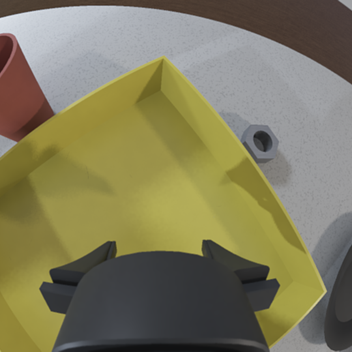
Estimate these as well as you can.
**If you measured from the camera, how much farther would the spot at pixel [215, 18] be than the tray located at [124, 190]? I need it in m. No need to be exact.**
approximately 1.12 metres

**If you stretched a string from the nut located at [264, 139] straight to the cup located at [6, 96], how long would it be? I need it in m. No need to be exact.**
approximately 0.21 metres

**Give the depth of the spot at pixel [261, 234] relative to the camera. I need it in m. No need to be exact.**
approximately 0.17 metres

